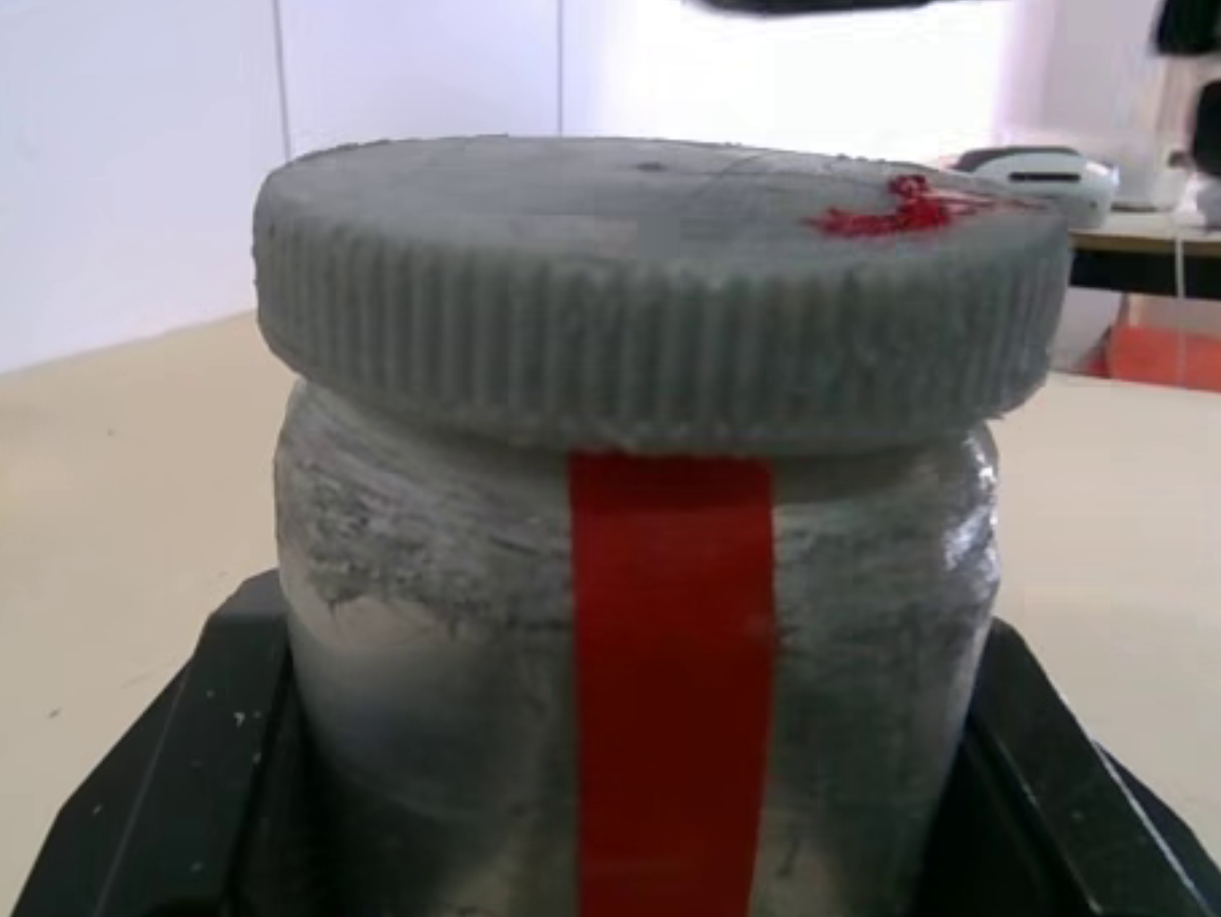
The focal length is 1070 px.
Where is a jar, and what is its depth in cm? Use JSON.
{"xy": [636, 469], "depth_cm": 5.6}
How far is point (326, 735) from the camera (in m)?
0.07
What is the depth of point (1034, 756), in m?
0.07
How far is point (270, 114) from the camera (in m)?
0.77
